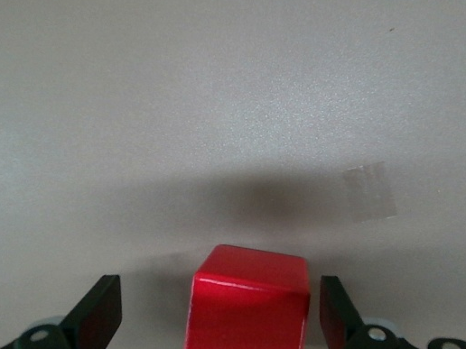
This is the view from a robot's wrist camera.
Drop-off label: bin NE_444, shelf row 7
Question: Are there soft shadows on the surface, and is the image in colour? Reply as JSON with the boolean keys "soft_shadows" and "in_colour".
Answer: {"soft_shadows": true, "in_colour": true}

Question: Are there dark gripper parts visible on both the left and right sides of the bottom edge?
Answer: Yes, on both sides.

Question: How far left or right of the fingertips is the small deep red cube @ 248,306? [cm]
Answer: right by 1.3 centimetres

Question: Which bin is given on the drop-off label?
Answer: The label gives bin NE_444.

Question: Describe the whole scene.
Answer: A glossy red block sits at the bottom of the view, between two black gripper fingers. Behind it is a plain, pale grey surface with a dark blurry shadow and a faint rectangular patch that looks like tape.

